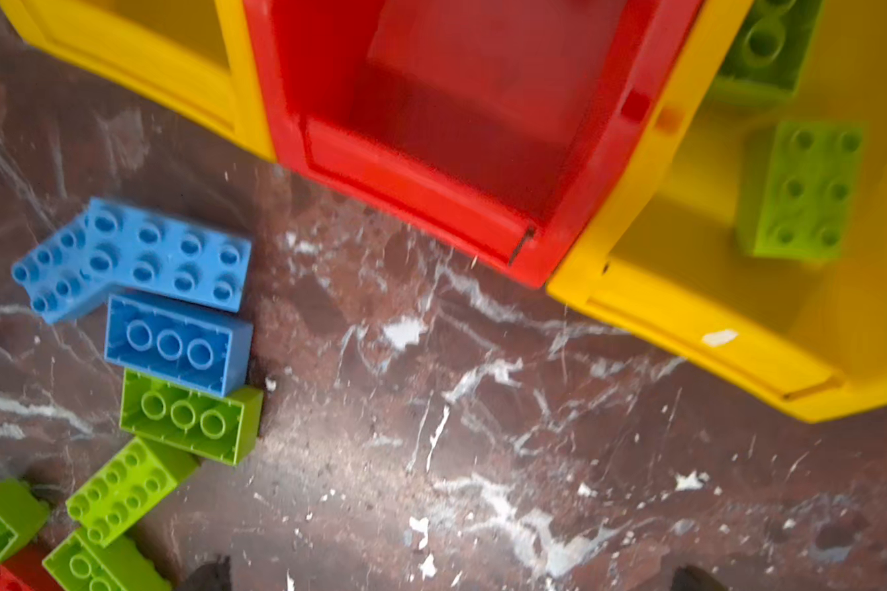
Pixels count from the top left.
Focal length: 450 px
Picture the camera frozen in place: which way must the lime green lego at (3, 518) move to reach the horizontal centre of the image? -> Right.
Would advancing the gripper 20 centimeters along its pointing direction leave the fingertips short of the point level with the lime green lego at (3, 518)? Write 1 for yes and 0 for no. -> 0
